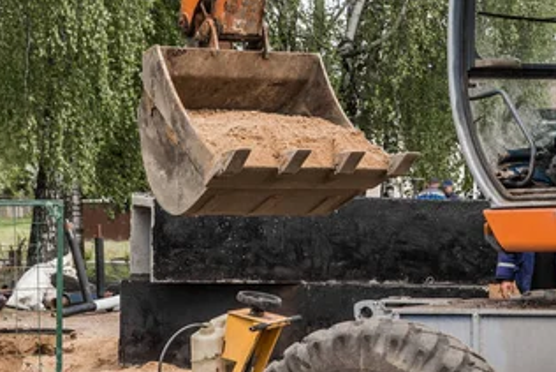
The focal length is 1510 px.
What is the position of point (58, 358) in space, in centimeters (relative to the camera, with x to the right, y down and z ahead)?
(-111, 88, 772)

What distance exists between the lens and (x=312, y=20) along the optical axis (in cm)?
2268

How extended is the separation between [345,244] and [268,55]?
458 cm

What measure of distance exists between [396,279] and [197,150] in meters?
5.29

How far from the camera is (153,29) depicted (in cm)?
2118

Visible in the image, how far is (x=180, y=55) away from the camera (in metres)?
6.92

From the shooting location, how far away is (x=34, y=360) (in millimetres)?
12709

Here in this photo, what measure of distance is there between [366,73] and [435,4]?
1.52 m

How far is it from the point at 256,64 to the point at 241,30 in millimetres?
181

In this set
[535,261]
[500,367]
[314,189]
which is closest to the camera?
[500,367]

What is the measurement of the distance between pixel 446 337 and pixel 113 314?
11538mm

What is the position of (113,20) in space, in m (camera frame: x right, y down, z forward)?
(-2.07, -2.08, 18.95)

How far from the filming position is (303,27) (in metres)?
22.6

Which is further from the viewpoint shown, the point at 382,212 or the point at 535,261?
the point at 382,212

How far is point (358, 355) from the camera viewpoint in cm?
536

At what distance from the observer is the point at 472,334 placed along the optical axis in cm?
556

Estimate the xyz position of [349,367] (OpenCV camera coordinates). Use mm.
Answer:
(252, 641, 5360)

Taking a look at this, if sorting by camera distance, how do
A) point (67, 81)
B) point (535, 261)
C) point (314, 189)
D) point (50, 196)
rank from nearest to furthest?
point (314, 189) → point (535, 261) → point (67, 81) → point (50, 196)

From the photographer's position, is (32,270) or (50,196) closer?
(32,270)

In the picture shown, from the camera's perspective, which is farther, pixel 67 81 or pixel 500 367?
pixel 67 81

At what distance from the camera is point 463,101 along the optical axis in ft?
19.9

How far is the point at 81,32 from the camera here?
18.3m

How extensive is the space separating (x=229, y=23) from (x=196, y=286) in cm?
471
